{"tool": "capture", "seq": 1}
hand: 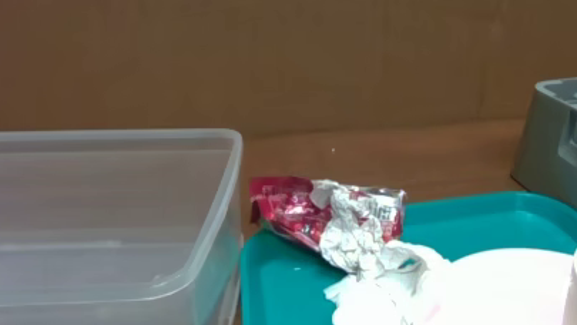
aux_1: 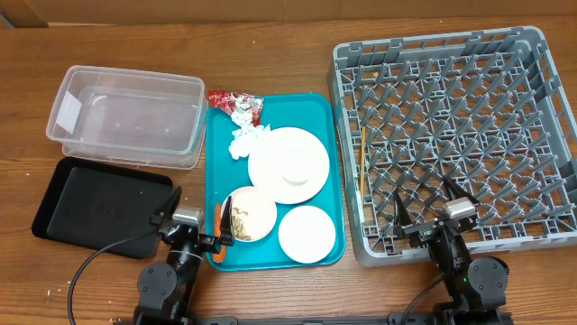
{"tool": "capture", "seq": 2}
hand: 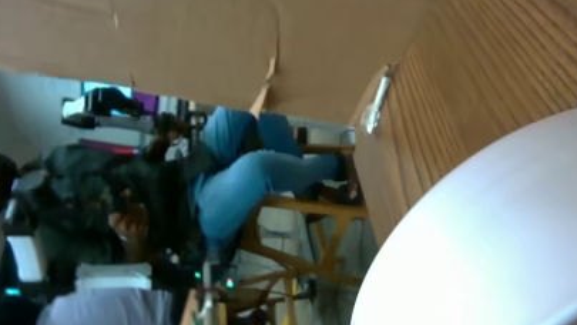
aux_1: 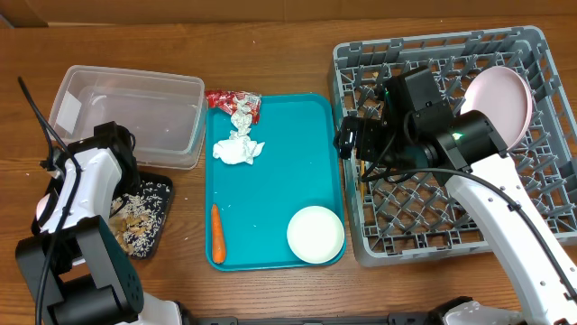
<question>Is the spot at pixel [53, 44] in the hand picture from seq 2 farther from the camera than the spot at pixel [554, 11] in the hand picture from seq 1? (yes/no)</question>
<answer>No</answer>
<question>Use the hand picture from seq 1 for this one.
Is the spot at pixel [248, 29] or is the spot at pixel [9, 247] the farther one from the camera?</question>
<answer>spot at pixel [248, 29]</answer>
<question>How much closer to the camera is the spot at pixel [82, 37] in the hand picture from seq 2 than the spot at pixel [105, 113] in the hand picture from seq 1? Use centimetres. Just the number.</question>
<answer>23.4</answer>
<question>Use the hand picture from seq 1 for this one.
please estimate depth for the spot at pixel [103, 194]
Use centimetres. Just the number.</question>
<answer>40.4</answer>
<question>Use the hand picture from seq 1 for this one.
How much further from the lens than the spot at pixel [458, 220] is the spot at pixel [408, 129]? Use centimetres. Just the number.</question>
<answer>21.2</answer>
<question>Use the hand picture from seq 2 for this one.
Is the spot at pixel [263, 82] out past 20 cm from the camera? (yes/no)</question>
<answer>Yes</answer>
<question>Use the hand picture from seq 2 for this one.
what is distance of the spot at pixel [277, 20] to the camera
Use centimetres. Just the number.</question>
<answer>38.4</answer>
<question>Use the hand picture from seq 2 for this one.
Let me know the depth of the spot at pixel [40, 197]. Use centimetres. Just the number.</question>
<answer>140.3</answer>
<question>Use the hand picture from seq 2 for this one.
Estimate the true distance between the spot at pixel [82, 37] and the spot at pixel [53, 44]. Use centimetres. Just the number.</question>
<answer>2.2</answer>
